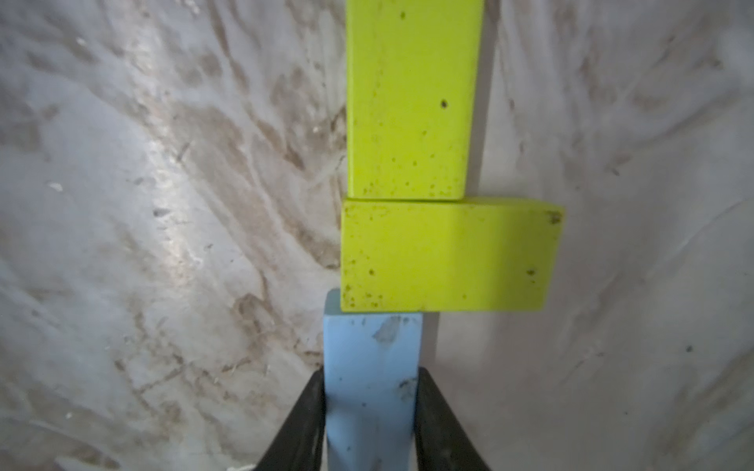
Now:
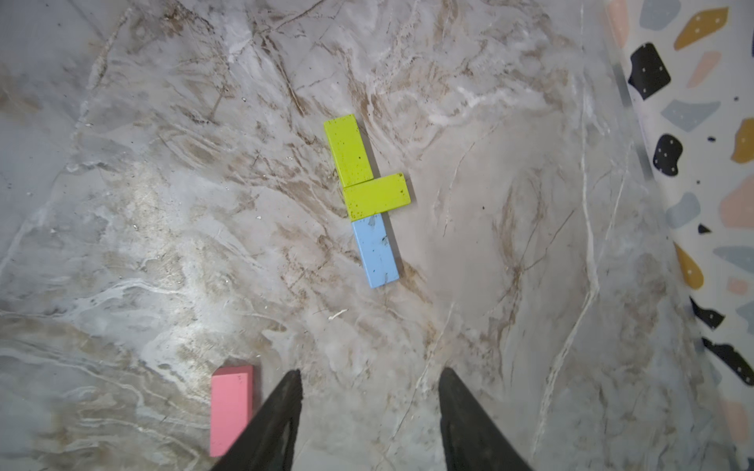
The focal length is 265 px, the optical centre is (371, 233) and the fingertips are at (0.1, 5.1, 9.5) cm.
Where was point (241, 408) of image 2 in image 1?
out of view
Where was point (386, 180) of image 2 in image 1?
[496, 218]
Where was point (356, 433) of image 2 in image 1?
out of view
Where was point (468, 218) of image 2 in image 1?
[641, 362]
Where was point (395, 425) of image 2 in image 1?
out of view
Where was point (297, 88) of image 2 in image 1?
out of view
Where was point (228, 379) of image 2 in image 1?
out of view
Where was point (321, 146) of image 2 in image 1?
[322, 10]
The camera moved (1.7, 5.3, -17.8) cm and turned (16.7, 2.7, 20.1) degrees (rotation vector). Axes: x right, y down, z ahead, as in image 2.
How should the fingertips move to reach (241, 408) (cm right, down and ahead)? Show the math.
Same point in image 1: out of view, so can't triangulate
Estimated depth ~ 21.9 cm
Right of the camera ~ -10.8 cm
Down from the camera ~ 13.5 cm
Offset = (right, down, depth) - fingertips = (-10.8, 13.5, 21.9) - (0.1, 5.1, 9.5) = (-10.9, 8.4, 12.4) cm
Is that point where the fingertips would close? no
